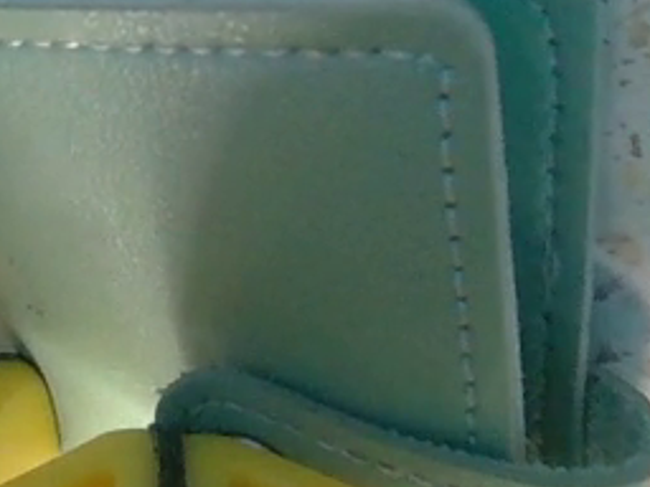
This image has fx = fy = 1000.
depth reading for the point at (85, 168): 3.5 in
the card holder at (186, 161) z-depth: 3.2 in
camera range to the point at (356, 376): 3.5 in
the point at (257, 110) distance from lens: 3.0 in
the point at (46, 62) depth from viewpoint: 3.3 in
measured depth of the point at (410, 191): 3.0 in
est. distance the card holder at (186, 161) to the point at (590, 478): 1.6 in
